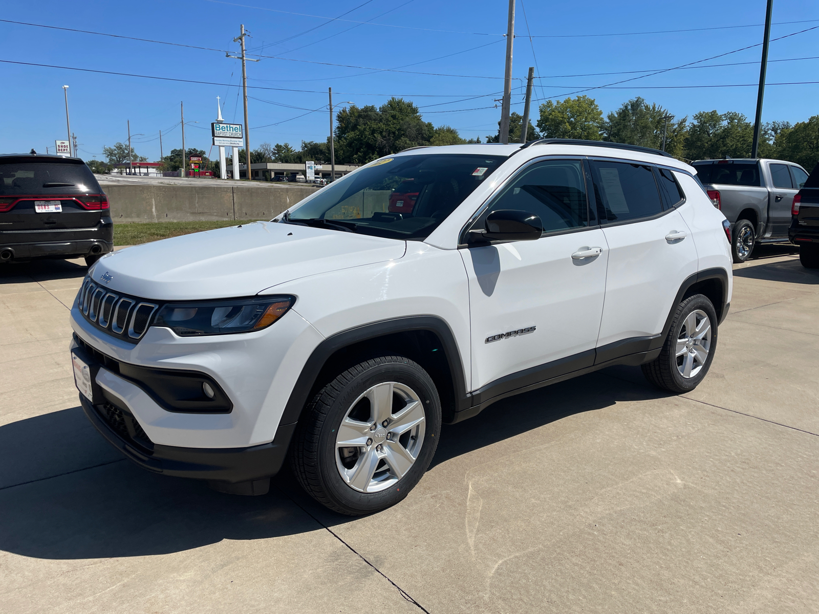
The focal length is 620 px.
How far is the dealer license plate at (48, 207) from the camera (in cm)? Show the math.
Edges: (34, 206), (61, 206)
Physical size ≈ 36.0 cm
Size in the image = 61 - 34 = 27 px
Depth = focal length * physical size / size in the image = 620 * 36.0 / 27 = 826.7 cm
